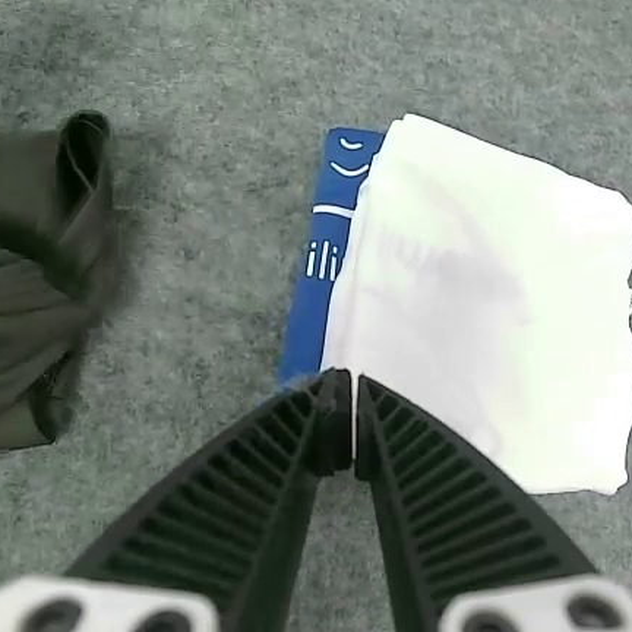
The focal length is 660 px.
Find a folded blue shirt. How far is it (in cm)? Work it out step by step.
Pixel: (325, 237)
Edge pixels: (286, 382), (357, 129)
Size in pixels = √((357 − 286)² + (382 − 129)²) = 263 px
Real size ≈ 13.8 cm
Distance from the camera = focal length × real size ÷ size in pixels = 660 × 13.8 ÷ 263 = 34.6 cm
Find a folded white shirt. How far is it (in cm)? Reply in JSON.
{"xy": [501, 309], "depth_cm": 30.7}
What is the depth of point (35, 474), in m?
0.284
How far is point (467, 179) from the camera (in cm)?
32.1
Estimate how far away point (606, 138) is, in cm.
43.7
